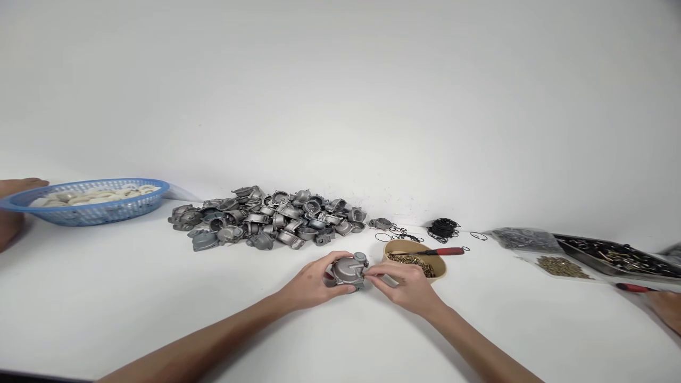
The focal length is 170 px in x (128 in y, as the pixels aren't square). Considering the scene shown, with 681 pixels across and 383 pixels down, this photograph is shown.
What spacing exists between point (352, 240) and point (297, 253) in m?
0.171

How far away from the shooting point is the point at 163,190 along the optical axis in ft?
1.872

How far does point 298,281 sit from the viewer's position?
0.285 meters

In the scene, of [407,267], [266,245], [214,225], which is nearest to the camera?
[407,267]

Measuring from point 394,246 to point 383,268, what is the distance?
0.732ft

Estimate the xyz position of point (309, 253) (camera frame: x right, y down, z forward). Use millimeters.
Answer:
(-80, 223, 441)

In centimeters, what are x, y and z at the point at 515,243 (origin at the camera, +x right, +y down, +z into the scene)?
(61.5, 24.4, 57.6)

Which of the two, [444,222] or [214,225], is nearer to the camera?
[214,225]

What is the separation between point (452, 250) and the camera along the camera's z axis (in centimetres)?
40.5

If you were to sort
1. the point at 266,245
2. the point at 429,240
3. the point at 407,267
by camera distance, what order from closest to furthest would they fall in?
the point at 407,267 < the point at 266,245 < the point at 429,240

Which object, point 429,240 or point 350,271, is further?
point 429,240

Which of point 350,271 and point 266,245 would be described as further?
point 266,245

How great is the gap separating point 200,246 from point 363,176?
52.8 cm

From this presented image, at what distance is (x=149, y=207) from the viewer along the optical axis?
1.763ft

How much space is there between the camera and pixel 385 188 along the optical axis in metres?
0.589

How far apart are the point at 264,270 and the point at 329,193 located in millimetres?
351

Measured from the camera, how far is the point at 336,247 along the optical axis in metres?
0.478

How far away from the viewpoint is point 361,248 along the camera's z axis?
0.478 metres

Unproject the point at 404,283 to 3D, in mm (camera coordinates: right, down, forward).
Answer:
(106, 202, 270)

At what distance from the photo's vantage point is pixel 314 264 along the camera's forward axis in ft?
1.016

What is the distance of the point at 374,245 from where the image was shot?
50.3cm

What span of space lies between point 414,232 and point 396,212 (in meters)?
0.112

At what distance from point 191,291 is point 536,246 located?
98.4cm
